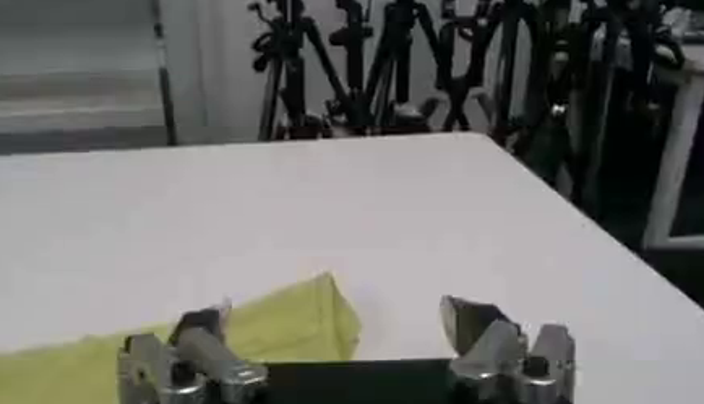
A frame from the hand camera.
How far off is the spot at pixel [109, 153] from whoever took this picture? 64.5 cm
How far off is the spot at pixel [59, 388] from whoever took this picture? 28.6 cm
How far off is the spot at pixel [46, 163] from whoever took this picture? 61.4 cm
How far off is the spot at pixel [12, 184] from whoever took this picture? 55.8 cm
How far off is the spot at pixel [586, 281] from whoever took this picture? 38.8 cm
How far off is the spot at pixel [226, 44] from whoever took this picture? 156.6 cm
